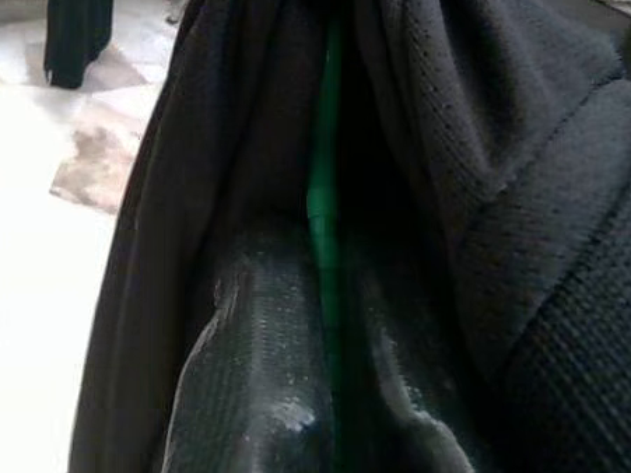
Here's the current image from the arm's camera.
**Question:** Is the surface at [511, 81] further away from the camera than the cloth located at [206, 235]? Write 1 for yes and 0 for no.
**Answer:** 0

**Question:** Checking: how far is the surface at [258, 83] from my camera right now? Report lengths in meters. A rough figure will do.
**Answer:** 0.08 meters.

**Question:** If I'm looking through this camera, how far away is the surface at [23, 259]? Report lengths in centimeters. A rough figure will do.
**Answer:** 98 centimeters.

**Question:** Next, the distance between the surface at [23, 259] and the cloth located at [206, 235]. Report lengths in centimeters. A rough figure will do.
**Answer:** 103 centimeters.

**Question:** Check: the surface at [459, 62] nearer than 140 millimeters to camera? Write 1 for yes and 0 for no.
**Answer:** 1

